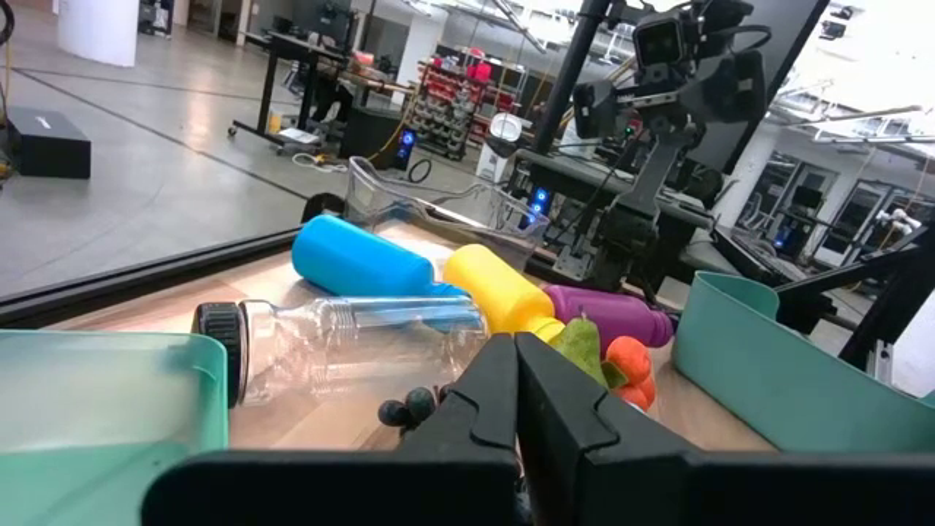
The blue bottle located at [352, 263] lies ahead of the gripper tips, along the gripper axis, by thirty-five centimetres.
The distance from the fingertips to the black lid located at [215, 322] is twenty-four centimetres.
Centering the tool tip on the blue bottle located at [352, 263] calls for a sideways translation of thirteen centimetres left.
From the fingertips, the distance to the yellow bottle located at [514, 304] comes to thirty-six centimetres.
